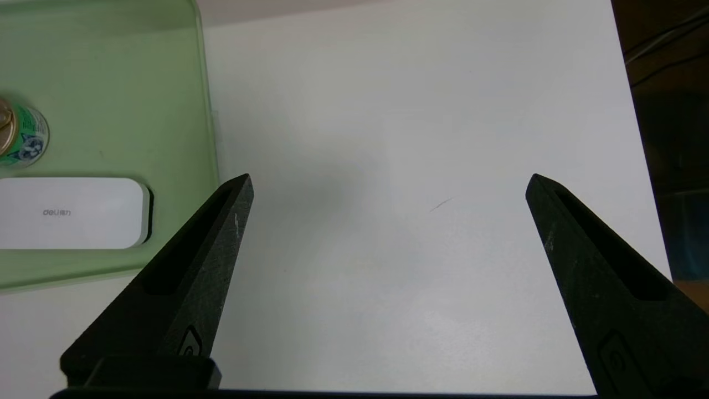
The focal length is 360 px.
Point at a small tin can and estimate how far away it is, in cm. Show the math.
Location: (23, 123)
Opposite edges: (24, 106), (24, 167)
Size in the image = 167 - 106 = 61 px
Actual size: about 5.4 cm
Distance from the camera = focal length * actual size / size in the image = 360 * 5.4 / 61 = 31.9 cm
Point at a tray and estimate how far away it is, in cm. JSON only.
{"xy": [102, 65], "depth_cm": 34.5}
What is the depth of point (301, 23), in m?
0.356
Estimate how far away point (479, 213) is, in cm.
33.7
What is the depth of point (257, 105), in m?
0.347
